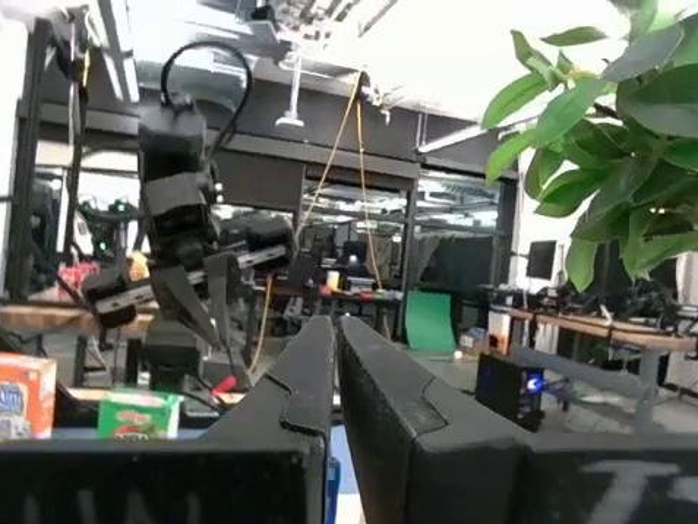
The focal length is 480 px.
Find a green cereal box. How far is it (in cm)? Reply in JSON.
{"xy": [141, 412], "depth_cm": 48.2}
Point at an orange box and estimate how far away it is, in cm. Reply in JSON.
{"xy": [19, 385], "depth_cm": 57.2}
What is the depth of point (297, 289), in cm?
450.4
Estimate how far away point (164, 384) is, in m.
0.754
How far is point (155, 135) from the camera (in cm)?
40.7
